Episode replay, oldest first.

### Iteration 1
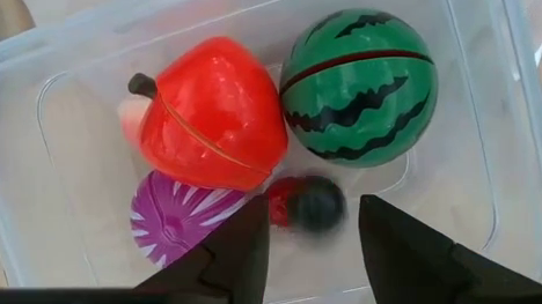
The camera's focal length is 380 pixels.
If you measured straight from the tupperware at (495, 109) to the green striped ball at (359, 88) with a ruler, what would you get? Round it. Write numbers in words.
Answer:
four inches
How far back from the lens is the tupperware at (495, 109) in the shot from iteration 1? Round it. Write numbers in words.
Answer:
seven inches

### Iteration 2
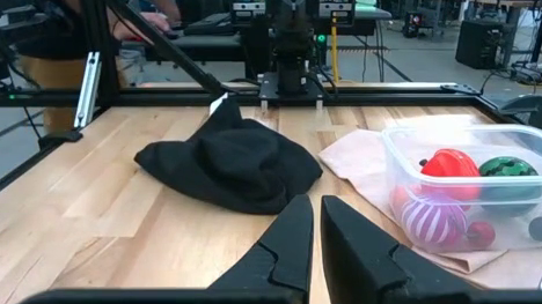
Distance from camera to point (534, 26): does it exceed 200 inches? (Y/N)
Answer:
N
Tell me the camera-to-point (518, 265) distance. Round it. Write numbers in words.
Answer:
twelve inches
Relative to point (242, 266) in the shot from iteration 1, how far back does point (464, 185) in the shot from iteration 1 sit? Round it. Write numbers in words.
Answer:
five inches
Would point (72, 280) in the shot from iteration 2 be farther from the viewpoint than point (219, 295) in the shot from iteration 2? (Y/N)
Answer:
Y
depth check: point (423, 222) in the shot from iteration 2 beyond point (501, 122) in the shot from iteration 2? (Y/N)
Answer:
N
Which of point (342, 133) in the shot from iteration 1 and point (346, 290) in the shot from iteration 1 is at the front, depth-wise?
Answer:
point (342, 133) in the shot from iteration 1
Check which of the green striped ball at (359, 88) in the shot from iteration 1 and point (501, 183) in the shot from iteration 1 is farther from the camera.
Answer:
point (501, 183) in the shot from iteration 1
